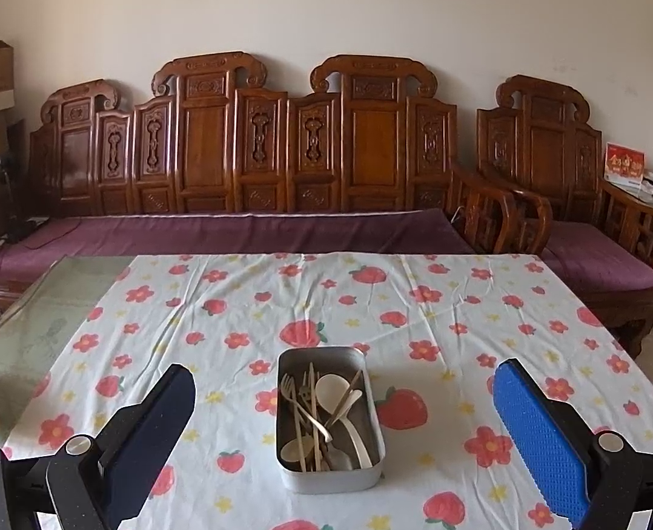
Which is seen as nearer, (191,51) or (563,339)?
(563,339)

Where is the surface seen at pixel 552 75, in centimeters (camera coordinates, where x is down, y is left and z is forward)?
(-88.3, -104.0, 133.3)

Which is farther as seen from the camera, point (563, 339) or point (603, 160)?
point (603, 160)

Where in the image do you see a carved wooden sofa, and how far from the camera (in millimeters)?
(255,164), 1467 millimeters

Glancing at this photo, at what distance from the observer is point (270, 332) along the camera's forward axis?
64.4 cm

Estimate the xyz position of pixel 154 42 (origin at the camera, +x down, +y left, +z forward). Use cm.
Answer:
(-98.1, 77.9, 131.3)

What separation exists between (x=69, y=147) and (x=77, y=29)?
0.603 m

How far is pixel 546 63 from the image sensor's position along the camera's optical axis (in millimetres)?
1309

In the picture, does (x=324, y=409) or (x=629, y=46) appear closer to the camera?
(x=324, y=409)

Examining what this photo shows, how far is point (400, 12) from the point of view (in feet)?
4.165

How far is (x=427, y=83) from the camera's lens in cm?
135.9

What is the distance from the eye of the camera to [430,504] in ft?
1.161

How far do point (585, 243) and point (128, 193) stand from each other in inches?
76.91

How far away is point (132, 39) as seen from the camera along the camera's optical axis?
1296 millimetres

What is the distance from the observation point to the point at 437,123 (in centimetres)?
141.2

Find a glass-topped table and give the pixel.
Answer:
(23, 333)

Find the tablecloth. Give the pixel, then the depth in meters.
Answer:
(406, 333), 0.644 meters

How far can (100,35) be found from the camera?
1.272 metres

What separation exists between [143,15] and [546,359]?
6.248ft

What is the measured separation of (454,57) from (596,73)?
0.781 metres

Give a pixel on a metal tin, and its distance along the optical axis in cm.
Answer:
(284,472), 35.3 cm
